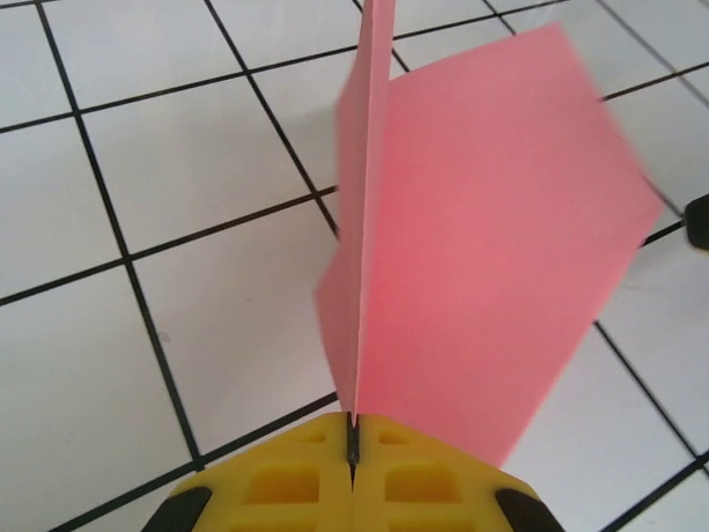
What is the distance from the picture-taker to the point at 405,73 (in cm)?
29.9

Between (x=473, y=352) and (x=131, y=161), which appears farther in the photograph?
(x=131, y=161)

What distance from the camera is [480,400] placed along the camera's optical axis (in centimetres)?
21.1

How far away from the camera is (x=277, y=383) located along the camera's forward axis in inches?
7.83

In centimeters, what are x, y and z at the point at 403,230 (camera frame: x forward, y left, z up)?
(24.3, -2.6, 1.9)

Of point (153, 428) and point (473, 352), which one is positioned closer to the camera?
point (153, 428)

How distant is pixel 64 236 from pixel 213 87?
12.2 cm

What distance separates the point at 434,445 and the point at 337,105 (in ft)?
0.795

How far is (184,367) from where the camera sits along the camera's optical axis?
0.644ft

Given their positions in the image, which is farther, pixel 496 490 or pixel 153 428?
pixel 153 428

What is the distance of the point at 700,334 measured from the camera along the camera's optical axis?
0.796 feet

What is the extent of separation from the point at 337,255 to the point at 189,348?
3.28 inches

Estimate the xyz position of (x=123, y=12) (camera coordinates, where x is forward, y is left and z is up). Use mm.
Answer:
(293, 150, 164)

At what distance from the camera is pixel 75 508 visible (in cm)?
16.7

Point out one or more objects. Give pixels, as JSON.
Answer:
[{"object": "pink paper plane", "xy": [477, 256]}]

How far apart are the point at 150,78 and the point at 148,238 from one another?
0.367 feet

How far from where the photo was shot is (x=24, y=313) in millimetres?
196

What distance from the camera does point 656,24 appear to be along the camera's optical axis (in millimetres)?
376
